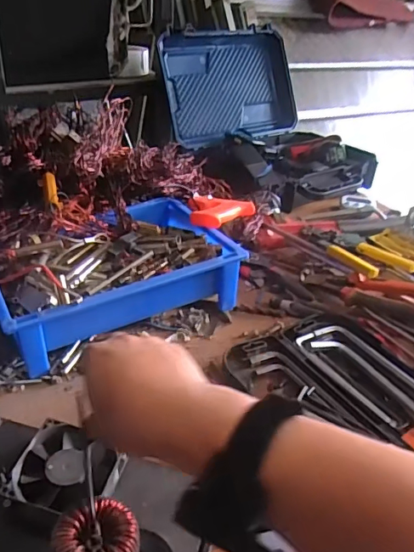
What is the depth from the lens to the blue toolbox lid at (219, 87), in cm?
111.5
